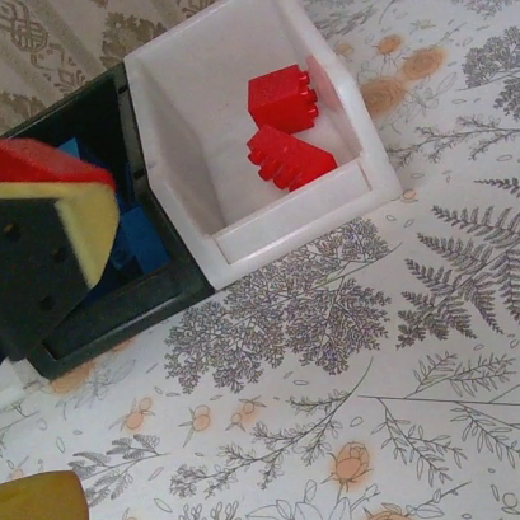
**Question:** What planar nudge makes the fingers point straight at the far-edge white bin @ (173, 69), in cm? Roughly is fine. Answer in a sentence.
**Answer:** Pointing the fingers straight at the far-edge white bin calls for a shift of 10 cm left and 8 cm up.

**Question:** What planar nudge makes the fingers point straight at the red studded plastic brick @ (289, 162), in cm? Roughly is fine. Answer in a sentence.
**Answer:** Pointing the fingers straight at the red studded plastic brick @ (289, 162) calls for a shift of 2 cm left and 2 cm up.

**Question:** What planar nudge makes the fingers point straight at the red lego @ (20, 159), in cm? Roughly is fine. Answer in a sentence.
**Answer:** Pointing the fingers straight at the red lego @ (20, 159) calls for a shift of 12 cm left and 4 cm up.

**Question:** How far away along the pointing direction is the red lego @ (20, 159) from the gripper fingertips, in cm? Roughly is fine. Answer in a sentence.
**Answer:** The fingertips would draw level with the red lego @ (20, 159) after a forward move of 14 cm.

